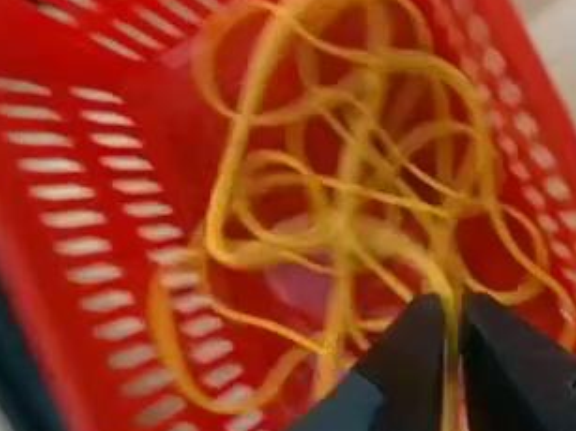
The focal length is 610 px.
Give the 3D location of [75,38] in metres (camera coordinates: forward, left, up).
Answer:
(0.165, 0.052, 0.045)

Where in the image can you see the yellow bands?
(342, 175)

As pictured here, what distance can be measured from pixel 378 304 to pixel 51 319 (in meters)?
0.076

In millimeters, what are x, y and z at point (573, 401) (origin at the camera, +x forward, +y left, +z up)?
(61, -31, -20)

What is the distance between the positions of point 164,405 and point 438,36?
0.112 m

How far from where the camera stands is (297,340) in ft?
0.545

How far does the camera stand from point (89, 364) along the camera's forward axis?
5.46 inches

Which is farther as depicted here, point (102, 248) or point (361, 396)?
point (102, 248)

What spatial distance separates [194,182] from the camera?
0.181 meters

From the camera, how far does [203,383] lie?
15.8cm

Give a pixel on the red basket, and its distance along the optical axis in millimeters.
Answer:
(42, 102), 161 millimeters

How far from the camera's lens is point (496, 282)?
0.497 feet

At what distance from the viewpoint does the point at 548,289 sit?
0.144 meters

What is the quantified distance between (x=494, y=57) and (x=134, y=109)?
11.0 cm

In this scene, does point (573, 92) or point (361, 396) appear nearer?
point (361, 396)

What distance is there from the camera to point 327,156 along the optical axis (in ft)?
0.544

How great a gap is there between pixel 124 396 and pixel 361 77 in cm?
9.6

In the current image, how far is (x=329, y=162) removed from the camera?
166 mm

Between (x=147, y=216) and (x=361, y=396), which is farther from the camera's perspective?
(x=147, y=216)
